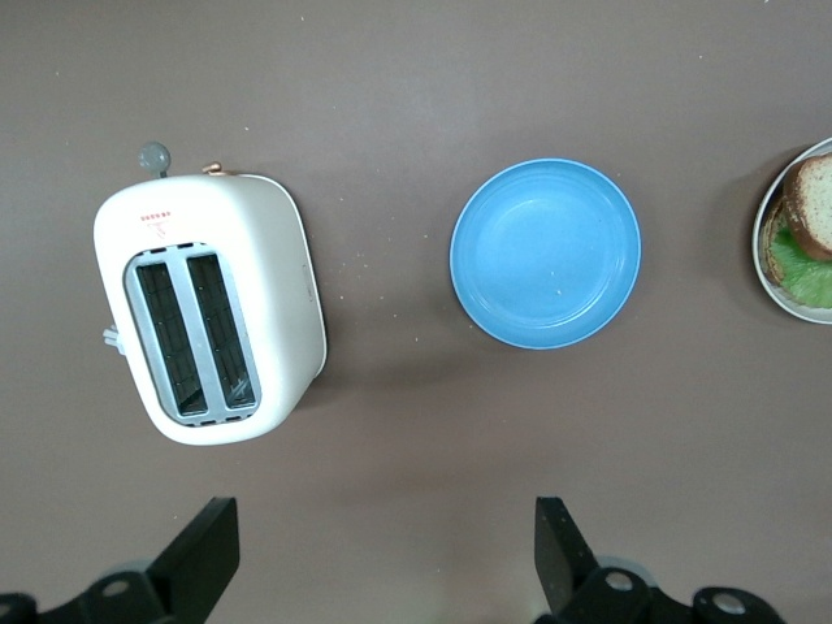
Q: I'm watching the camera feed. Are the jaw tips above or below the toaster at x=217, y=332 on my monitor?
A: The jaw tips appear below the toaster at x=217, y=332 in the shot.
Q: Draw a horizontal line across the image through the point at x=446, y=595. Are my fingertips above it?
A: Yes.
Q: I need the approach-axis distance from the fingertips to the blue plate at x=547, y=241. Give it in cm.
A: Approximately 38.5 centimeters.
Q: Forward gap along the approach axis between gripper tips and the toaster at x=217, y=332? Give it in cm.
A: 26.8 centimeters in the pointing direction.
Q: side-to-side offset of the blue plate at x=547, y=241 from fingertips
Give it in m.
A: Estimate: 0.146 meters right.
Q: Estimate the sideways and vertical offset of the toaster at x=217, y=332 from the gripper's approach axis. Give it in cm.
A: You'd move 16.3 centimeters left and 2.6 centimeters up.
